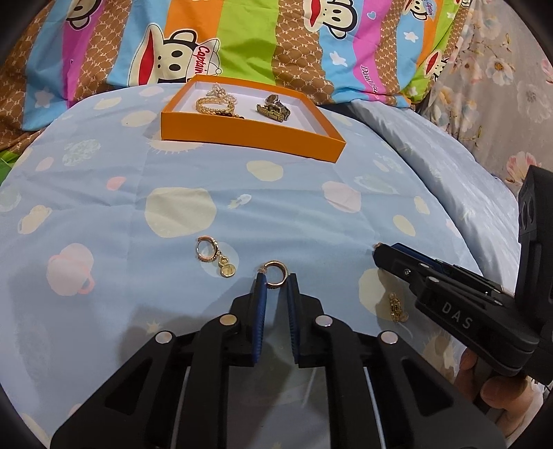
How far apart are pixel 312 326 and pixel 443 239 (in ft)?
0.849

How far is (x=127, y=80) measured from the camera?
0.966ft

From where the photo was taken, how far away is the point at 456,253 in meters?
0.215

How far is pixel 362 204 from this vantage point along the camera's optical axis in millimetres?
208

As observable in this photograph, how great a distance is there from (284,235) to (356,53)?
2.292 feet

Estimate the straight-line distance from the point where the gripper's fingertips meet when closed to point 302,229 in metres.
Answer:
0.048

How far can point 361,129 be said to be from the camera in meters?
0.398

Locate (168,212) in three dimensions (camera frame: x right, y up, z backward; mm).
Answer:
(-76, 8, -137)

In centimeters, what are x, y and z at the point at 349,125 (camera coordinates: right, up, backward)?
(15.3, 20.6, -38.9)

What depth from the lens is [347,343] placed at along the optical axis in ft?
0.205

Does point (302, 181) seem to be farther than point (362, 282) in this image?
Yes

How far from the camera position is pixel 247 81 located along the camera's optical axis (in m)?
0.320

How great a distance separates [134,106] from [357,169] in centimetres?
33.0

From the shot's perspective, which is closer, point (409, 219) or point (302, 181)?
point (302, 181)

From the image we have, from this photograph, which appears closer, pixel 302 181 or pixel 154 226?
pixel 154 226

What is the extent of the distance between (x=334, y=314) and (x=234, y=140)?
18.4 cm

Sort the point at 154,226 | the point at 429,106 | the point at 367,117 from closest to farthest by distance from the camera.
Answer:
the point at 154,226, the point at 367,117, the point at 429,106

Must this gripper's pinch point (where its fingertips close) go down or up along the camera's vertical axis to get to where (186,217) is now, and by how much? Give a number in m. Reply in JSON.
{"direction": "up", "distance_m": 0.040}

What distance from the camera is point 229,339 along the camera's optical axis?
6.9cm

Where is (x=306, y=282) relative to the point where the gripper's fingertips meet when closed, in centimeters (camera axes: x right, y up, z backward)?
(2.0, -0.3, -0.3)

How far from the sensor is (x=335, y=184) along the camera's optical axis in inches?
8.52

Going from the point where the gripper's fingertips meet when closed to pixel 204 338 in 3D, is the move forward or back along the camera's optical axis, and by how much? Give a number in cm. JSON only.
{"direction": "back", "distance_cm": 6.6}

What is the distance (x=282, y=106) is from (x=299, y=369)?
1.166 feet

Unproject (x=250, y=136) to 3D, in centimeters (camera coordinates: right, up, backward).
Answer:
(-2.6, 9.1, -20.5)

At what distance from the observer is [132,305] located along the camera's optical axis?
0.301ft

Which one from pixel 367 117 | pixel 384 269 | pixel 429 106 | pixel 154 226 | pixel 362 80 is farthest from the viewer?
pixel 429 106

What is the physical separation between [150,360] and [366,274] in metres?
0.150
